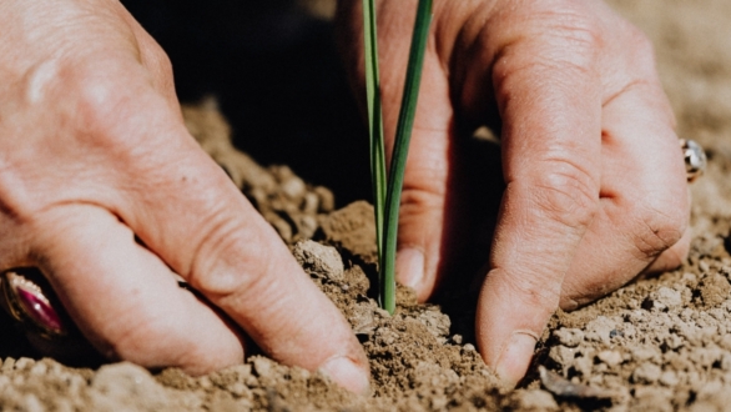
The distance from the camera to the ring with red stone at 33,306 comes out to 218 mm.
Measured from the camera, the farther of the point at 326,175 and the point at 455,197 is the point at 326,175.
Looking through the camera, the point at 528,165 is about 249 mm away.
The distance from the camera to the point at 659,215 comes out to 261 mm.
The distance separating the point at 455,197 and the ring with red stone at 33,306 is roughly 108 mm.
Going straight from the point at 528,165 to the point at 659,215 covers 36 mm.
